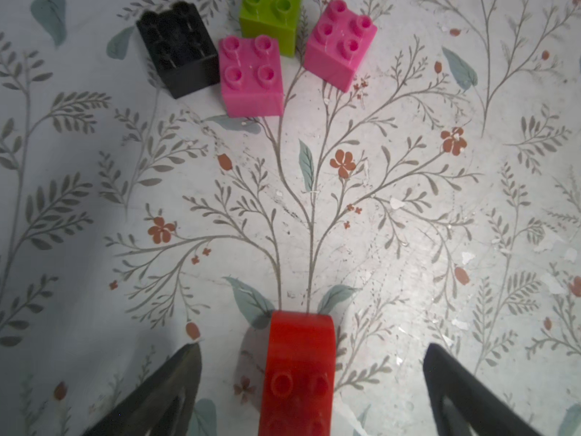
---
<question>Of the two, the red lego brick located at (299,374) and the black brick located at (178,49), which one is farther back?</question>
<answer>the black brick</answer>
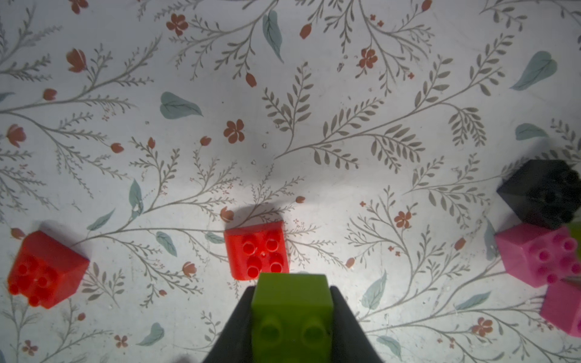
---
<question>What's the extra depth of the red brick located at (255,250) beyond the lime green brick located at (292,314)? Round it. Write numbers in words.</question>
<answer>three inches</answer>
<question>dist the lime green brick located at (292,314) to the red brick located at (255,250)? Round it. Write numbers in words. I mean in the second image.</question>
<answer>three inches</answer>
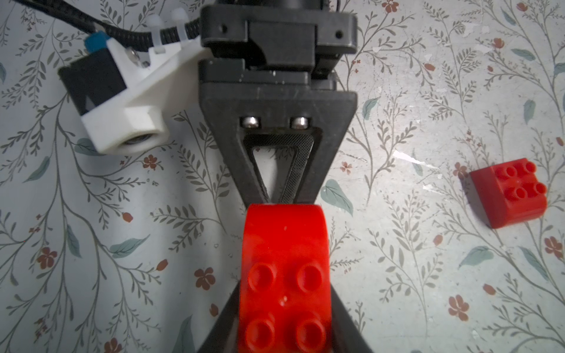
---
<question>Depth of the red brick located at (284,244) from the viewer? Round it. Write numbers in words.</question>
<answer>three inches</answer>
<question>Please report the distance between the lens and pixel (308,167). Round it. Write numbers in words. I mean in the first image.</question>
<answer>six inches</answer>
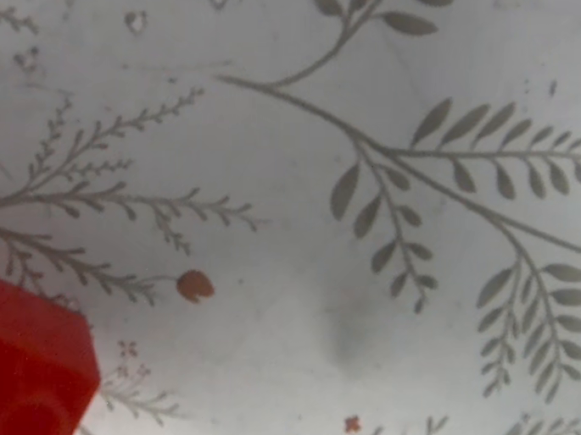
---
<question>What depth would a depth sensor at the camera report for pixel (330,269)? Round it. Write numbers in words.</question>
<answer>five inches</answer>
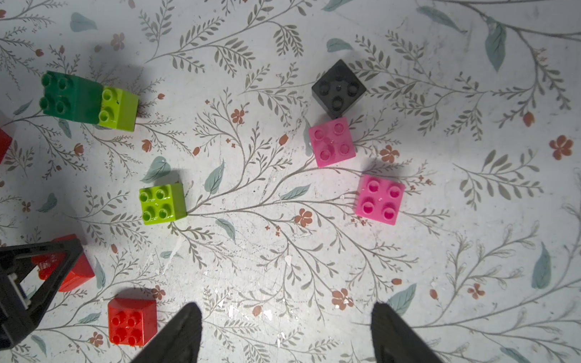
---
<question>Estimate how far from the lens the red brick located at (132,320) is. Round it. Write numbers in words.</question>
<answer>nine inches</answer>
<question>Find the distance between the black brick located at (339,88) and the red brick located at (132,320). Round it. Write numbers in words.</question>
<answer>ten inches</answer>
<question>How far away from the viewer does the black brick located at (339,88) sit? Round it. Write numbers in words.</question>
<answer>eight inches</answer>
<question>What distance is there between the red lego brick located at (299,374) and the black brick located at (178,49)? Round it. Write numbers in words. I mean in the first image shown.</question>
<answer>six inches</answer>
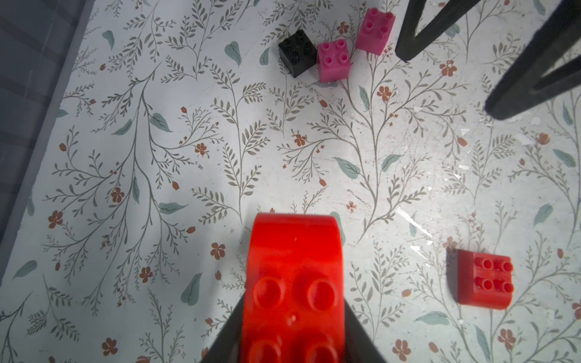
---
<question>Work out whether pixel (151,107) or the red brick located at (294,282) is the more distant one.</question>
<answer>pixel (151,107)</answer>
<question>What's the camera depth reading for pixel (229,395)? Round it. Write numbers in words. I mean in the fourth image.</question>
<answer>four inches</answer>
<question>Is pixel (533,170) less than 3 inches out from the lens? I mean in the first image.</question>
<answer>no</answer>
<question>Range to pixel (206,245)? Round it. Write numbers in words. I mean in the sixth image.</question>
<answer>nine inches</answer>
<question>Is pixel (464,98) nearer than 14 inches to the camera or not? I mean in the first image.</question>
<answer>yes</answer>
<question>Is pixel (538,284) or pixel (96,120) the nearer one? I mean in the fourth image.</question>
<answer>pixel (96,120)</answer>
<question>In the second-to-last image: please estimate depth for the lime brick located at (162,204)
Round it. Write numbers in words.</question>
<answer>nine inches</answer>
